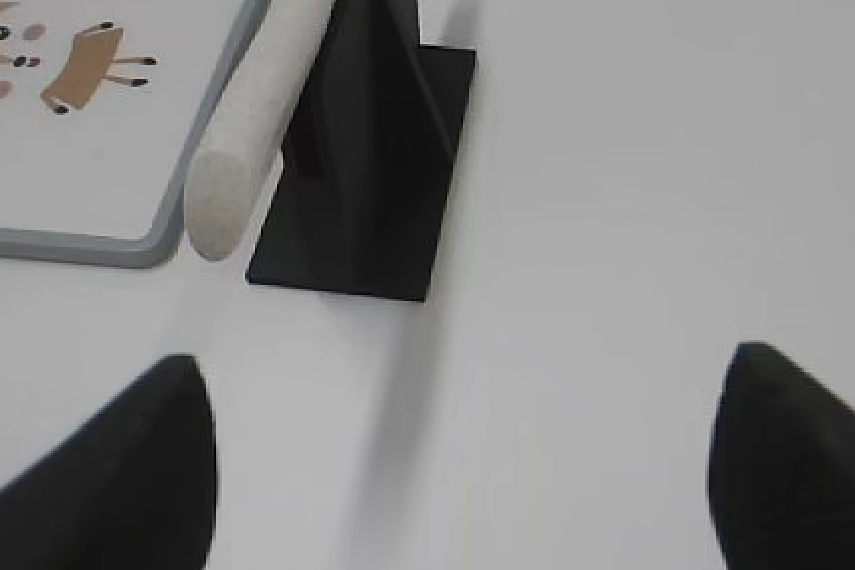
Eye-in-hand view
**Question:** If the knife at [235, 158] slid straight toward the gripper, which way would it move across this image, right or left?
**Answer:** Right.

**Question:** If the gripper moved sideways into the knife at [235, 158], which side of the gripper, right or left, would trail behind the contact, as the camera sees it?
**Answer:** Right.

